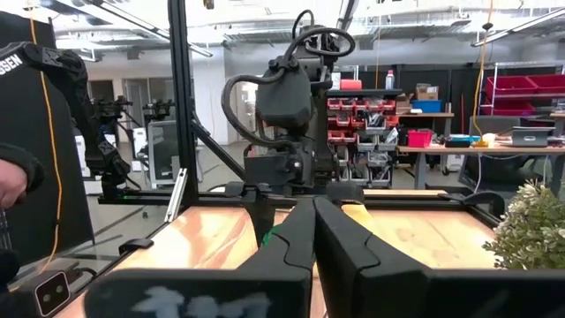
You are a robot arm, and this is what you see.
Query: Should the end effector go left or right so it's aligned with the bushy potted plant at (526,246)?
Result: right
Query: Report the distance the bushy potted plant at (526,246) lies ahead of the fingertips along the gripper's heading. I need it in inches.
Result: 4.9
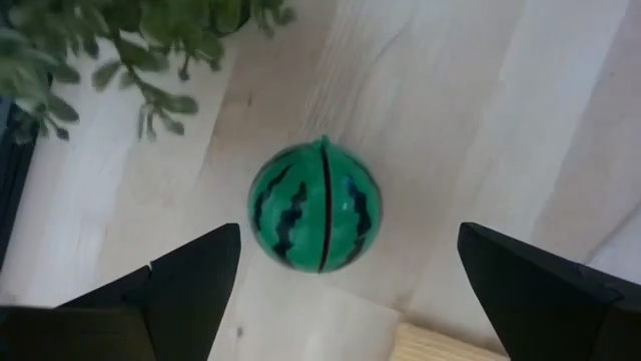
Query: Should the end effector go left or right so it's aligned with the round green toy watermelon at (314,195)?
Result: left
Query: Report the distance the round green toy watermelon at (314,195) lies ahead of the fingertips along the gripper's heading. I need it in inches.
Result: 0.9
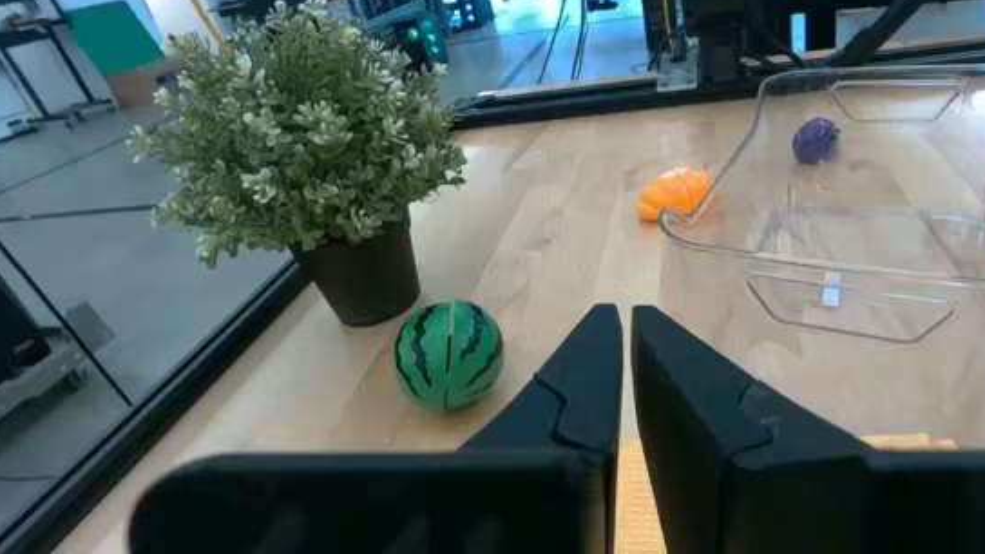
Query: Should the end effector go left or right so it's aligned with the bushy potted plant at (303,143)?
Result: left
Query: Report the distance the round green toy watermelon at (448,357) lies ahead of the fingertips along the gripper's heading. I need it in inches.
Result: 6.9
